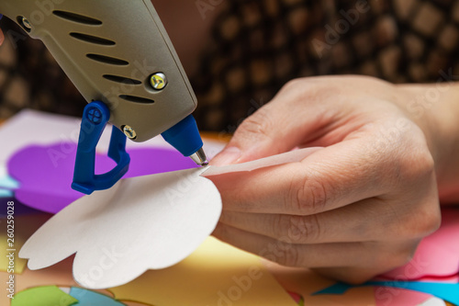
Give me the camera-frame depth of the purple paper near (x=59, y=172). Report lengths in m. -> roughly 0.35 metres
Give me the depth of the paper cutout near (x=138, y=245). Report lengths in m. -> roughly 0.24 metres
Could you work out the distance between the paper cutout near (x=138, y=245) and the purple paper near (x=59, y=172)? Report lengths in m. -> roughly 0.13 metres
